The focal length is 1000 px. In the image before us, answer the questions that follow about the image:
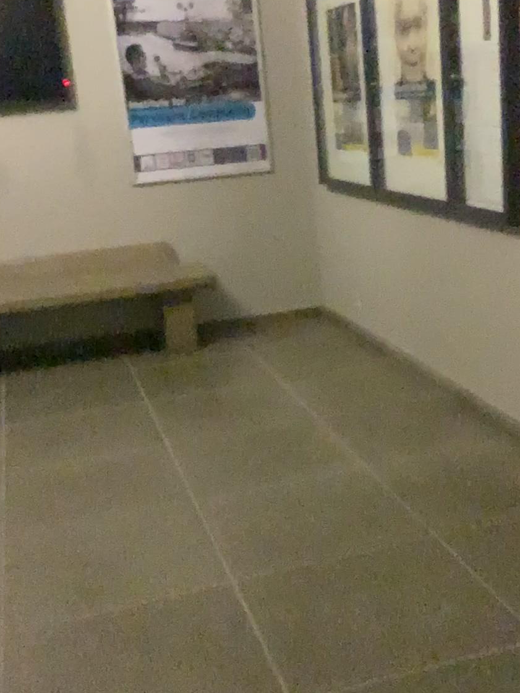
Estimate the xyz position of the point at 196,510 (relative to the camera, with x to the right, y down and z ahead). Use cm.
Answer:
(-23, 60, 362)

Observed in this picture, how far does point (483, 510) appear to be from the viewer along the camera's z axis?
3.37 m

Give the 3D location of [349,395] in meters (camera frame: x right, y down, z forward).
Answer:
(0.42, 0.23, 4.68)

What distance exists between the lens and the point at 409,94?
14.9 feet

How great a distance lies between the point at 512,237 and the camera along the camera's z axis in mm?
3778

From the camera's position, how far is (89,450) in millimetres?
4337

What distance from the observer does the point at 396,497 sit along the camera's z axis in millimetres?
3559

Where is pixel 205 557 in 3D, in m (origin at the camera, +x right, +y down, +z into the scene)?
(-0.18, 0.69, 3.26)

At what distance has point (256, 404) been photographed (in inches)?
185

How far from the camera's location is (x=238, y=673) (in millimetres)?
2589

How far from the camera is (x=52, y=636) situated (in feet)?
9.43

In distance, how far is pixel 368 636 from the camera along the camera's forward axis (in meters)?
2.69
